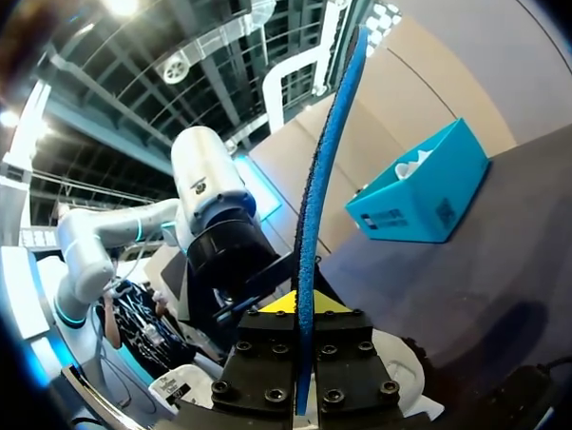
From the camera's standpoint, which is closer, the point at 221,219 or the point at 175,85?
the point at 221,219

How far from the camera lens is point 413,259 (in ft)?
1.06

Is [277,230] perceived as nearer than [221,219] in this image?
No

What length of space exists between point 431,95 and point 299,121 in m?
1.48

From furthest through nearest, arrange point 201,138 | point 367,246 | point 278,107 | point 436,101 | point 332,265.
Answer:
point 278,107
point 436,101
point 332,265
point 367,246
point 201,138

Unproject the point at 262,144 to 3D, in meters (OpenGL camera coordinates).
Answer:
(-0.262, 0.765, -2.069)

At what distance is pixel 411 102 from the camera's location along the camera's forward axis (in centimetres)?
154.1

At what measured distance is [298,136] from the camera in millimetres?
2046

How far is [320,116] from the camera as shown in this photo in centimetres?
202.8

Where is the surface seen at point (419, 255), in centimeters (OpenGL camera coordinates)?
(25.4, -7.8, -31.7)

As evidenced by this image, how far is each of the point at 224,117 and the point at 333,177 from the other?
14.313 ft

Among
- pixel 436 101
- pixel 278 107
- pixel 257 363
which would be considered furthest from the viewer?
pixel 278 107

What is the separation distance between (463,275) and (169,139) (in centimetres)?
575.7

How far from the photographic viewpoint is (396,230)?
418 millimetres

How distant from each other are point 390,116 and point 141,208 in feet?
7.78

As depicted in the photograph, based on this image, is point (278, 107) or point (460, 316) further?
point (278, 107)

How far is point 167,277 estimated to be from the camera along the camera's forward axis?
226.7cm

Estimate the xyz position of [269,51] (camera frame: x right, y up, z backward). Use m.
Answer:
(-0.487, 3.659, -3.394)

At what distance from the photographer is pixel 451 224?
0.903 ft

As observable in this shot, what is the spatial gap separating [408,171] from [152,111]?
495.1cm

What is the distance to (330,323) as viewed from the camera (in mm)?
74

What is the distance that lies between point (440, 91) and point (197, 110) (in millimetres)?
5075

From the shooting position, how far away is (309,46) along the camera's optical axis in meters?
3.34
